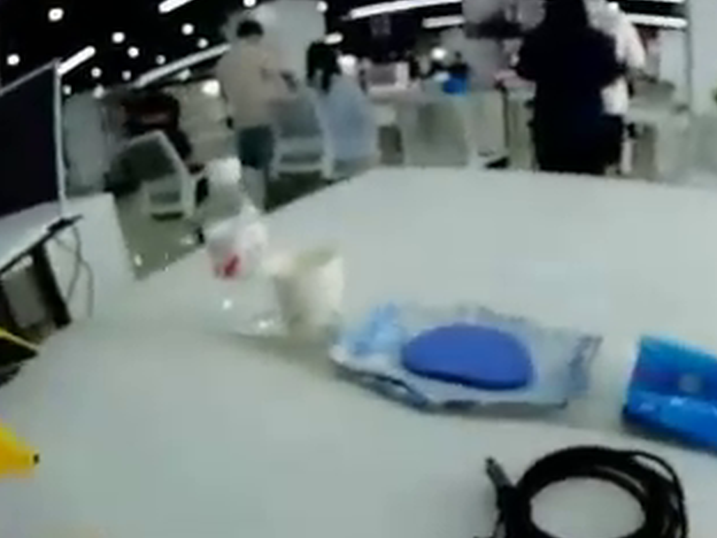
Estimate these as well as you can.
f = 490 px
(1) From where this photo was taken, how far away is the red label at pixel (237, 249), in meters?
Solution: 0.454 m
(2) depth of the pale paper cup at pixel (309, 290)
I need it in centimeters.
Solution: 41.2 cm
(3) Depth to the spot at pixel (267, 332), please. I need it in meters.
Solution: 0.486 m
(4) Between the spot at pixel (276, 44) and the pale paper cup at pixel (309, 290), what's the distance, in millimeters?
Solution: 3469 mm
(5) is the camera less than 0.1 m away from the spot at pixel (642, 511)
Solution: no
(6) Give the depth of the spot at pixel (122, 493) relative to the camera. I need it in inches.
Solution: 11.4 in
